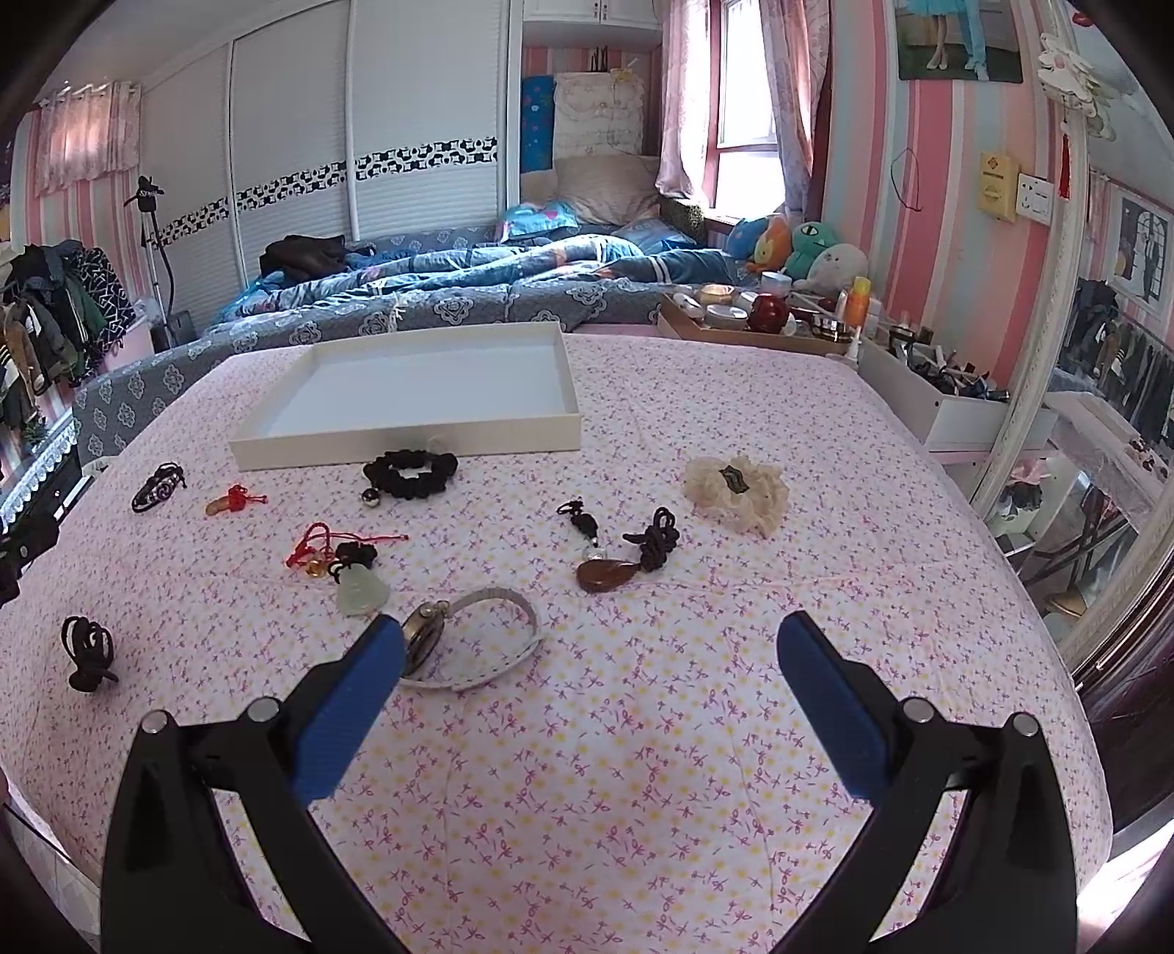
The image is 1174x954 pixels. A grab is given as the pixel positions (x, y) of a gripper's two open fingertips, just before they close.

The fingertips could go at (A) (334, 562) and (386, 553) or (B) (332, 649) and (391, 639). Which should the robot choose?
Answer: A

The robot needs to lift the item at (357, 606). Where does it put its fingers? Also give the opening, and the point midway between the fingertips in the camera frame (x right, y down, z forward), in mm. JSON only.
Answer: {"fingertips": [[313, 591], [401, 539]], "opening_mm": 70, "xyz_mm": [-149, 53, 262]}

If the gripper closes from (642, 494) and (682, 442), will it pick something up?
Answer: No

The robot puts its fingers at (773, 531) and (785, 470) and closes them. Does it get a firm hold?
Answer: No

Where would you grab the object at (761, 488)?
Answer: [[686, 506], [800, 520]]

